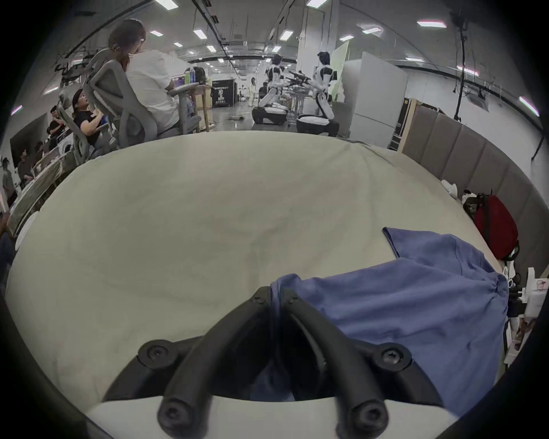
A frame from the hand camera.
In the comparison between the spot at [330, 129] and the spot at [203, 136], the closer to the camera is the spot at [203, 136].
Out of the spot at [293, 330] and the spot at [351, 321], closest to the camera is the spot at [293, 330].
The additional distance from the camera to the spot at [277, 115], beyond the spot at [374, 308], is 2778 mm.
